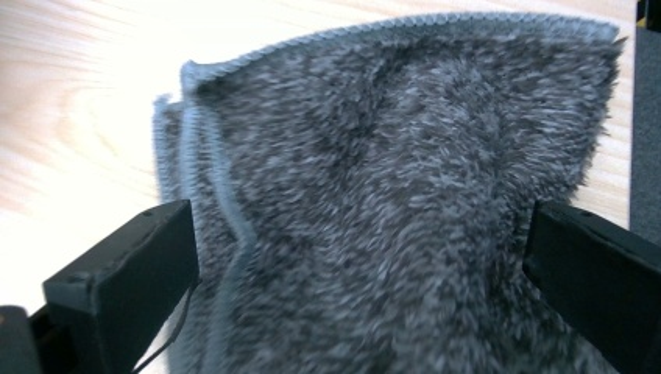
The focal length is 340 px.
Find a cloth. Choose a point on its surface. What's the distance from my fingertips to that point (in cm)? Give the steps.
Where the fingertips would meet: at (356, 206), depth ≈ 11.2 cm
Cloth: at (390, 156), depth ≈ 10.5 cm
Forward = object depth - fingertip depth = 10.5 - 11.2 = -0.7 cm
Right of the fingertips ≈ 1.0 cm
Down from the fingertips ≈ -1.6 cm
Distance = √(forward² + right² + down²) = √((-0.7)² + 1.0² + (-1.6)²) = 2.0 cm
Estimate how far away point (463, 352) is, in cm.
7.4
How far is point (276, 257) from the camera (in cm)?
10.2
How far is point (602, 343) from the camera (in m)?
0.07
